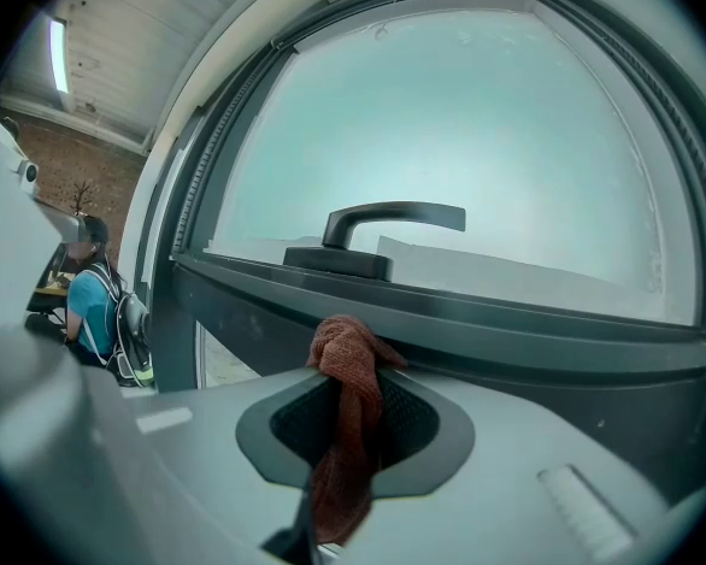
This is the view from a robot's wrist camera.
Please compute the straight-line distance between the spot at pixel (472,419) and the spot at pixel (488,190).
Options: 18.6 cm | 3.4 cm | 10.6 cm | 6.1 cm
18.6 cm
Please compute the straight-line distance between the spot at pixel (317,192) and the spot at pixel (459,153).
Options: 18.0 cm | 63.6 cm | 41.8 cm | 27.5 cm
18.0 cm
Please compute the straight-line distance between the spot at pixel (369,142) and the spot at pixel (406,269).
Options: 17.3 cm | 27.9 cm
17.3 cm
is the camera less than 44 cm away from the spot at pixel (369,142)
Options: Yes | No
Yes
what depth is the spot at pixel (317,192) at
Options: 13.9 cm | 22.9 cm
22.9 cm
